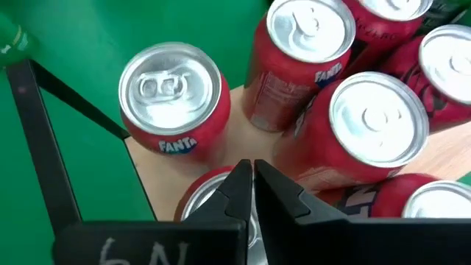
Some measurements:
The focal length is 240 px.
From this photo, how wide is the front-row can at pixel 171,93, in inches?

2.4 in

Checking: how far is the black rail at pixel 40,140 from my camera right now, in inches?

4.0 in

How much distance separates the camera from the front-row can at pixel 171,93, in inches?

5.0 in

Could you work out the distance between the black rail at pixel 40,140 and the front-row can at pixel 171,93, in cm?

6.1 cm

